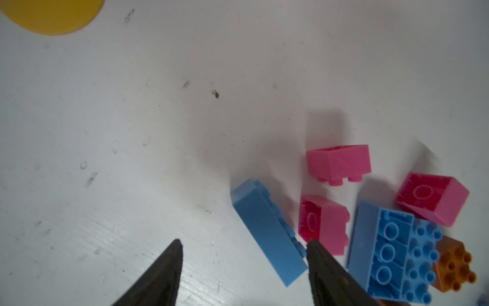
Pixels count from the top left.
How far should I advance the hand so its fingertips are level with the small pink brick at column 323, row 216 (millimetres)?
24 millimeters
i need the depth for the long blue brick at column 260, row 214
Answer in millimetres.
111 millimeters
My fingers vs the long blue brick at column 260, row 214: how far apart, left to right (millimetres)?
right 12 millimeters
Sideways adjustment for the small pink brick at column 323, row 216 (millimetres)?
right 55 millimeters
